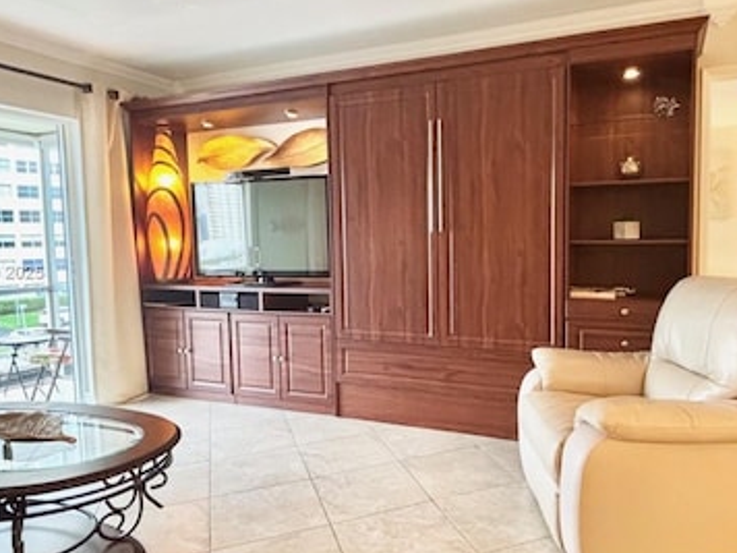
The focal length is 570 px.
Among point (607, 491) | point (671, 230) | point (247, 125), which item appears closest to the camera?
point (607, 491)

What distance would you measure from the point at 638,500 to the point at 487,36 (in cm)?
274

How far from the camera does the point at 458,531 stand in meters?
2.13

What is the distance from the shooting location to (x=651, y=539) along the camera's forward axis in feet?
5.34

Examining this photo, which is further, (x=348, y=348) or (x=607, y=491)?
(x=348, y=348)

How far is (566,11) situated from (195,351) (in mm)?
3247

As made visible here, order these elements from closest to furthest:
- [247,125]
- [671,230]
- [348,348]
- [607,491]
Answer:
1. [607,491]
2. [671,230]
3. [348,348]
4. [247,125]

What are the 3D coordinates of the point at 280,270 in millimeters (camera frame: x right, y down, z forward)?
(-577, -45, 4070)

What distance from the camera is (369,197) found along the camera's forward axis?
11.1 ft

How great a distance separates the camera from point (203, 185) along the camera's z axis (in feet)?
14.2

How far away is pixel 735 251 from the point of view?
197 inches

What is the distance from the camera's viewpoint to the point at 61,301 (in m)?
4.10

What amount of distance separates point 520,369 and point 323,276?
5.09ft

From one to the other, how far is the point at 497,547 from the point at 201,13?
302 cm

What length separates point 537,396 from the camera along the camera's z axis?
2.33 meters

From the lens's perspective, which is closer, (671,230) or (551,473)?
(551,473)

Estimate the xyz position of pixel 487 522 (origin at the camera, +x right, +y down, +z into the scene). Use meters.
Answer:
(0.48, 0.96, 2.18)

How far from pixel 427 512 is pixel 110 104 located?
3.41 metres

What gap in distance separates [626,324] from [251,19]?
2653 mm

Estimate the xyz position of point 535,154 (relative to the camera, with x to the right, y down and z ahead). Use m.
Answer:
(0.90, -0.65, 2.90)

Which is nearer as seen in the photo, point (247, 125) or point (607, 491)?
point (607, 491)

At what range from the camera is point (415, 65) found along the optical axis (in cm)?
316

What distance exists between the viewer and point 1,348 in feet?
12.7
